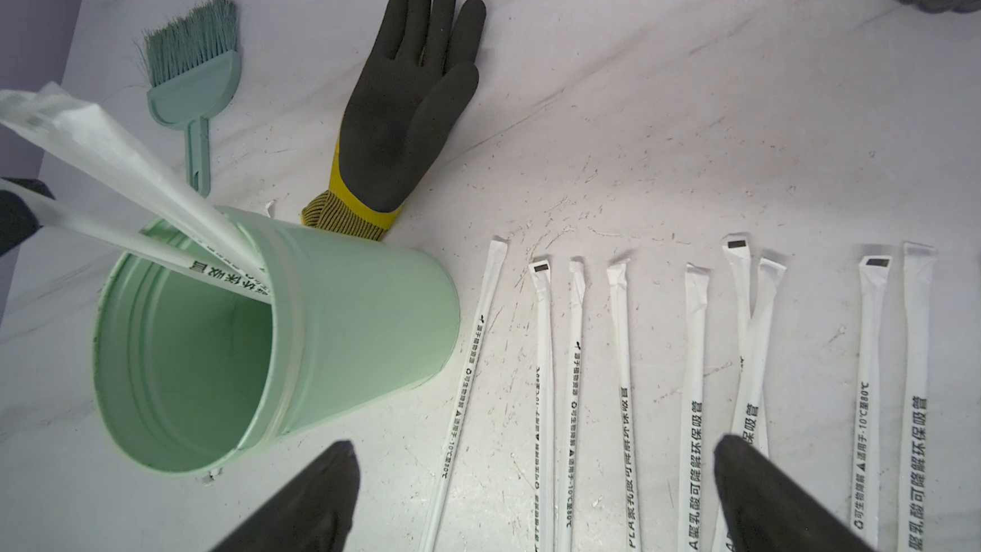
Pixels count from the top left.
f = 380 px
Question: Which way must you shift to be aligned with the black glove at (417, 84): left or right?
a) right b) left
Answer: b

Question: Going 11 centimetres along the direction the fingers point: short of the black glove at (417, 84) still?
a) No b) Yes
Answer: b

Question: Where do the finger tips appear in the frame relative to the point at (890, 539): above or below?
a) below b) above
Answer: b

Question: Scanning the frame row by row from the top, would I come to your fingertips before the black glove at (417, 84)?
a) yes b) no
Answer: b

